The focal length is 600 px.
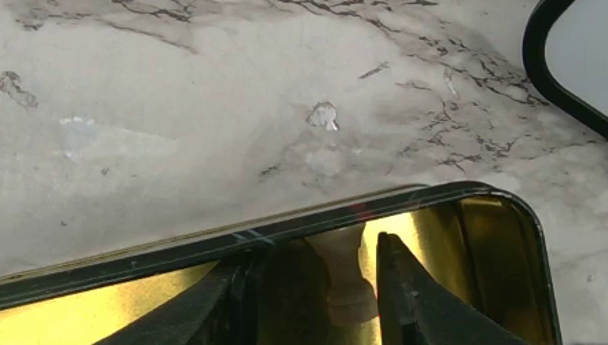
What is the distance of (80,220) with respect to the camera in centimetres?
16.9

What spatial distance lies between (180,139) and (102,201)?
2.7 cm

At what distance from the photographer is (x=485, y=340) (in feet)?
0.257

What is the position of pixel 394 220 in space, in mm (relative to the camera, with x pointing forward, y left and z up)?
(172, -27, -14)

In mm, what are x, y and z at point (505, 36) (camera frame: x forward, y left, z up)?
(182, -63, 42)

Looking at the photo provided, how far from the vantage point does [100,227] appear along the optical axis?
0.169m

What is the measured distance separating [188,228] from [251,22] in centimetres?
6.2

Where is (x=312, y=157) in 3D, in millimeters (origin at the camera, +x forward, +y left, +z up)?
(175, -3, 4)

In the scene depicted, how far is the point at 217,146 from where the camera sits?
0.567 ft

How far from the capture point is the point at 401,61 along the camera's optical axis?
7.02 inches

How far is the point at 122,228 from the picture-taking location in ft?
0.557

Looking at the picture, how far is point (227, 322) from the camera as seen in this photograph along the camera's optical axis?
0.095 m

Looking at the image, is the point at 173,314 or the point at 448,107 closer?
the point at 173,314

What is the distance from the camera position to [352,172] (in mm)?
176

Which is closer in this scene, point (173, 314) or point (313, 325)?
point (173, 314)

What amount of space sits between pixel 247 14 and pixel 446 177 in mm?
76

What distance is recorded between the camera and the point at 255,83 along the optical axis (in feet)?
0.571

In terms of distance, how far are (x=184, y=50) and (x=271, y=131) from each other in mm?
34

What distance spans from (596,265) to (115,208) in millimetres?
147

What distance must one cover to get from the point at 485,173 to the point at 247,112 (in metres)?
0.074
